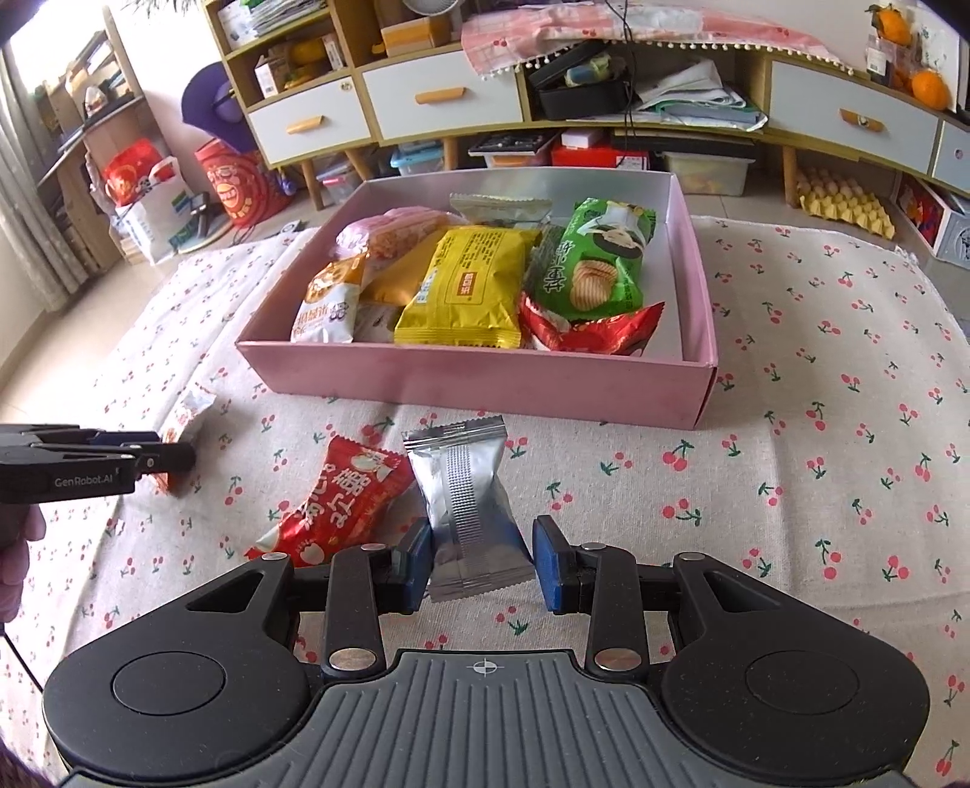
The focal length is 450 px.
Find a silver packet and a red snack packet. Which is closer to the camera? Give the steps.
Silver packet: at (476, 540), depth: about 12.5 cm
Red snack packet: at (618, 334), depth: about 19.3 cm
Comparison: 12.5 < 19.3
Closer: silver packet
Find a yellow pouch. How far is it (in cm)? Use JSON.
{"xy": [466, 302], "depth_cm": 20.6}
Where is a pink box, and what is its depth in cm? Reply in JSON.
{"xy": [621, 390], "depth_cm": 19.1}
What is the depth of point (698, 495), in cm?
18.2
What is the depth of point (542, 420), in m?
0.22
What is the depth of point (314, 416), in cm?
24.3
